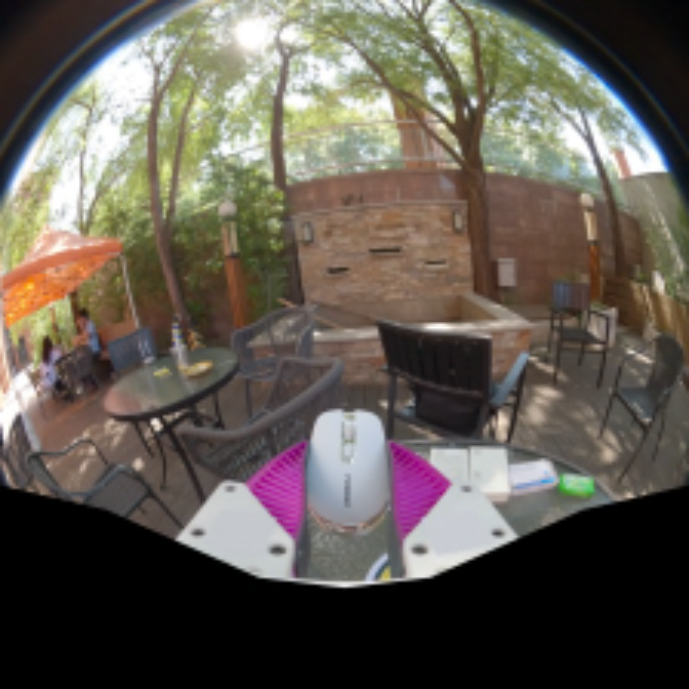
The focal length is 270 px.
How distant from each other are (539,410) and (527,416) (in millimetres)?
164

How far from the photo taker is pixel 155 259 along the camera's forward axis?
3331mm

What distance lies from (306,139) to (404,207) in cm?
196.3

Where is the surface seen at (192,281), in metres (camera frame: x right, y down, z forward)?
(-2.362, -0.962, 3.607)

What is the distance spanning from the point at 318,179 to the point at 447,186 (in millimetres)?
2028

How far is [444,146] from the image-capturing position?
3128 mm

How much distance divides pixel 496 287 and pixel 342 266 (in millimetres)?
2547

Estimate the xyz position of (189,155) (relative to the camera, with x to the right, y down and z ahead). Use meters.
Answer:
(-2.610, -3.153, 3.034)

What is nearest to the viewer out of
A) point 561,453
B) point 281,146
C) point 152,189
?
point 561,453

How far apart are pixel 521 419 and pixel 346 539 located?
187.9 cm

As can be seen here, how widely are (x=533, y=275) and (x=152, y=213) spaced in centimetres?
627.8

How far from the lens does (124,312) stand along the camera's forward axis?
145.66 inches

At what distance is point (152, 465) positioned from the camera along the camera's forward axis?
1.452m

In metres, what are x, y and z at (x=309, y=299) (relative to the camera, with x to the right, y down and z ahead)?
(-0.561, -0.684, 4.151)

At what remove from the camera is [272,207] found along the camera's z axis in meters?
3.242

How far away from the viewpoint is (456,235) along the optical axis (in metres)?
3.675

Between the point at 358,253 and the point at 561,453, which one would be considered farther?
the point at 358,253

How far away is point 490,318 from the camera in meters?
2.721

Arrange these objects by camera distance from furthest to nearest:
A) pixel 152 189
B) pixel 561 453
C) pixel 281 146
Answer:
1. pixel 281 146
2. pixel 152 189
3. pixel 561 453

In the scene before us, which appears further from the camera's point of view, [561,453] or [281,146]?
[281,146]

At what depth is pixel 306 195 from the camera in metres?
3.704

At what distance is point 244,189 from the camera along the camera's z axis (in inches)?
124.58

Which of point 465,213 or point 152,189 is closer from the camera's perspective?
point 152,189
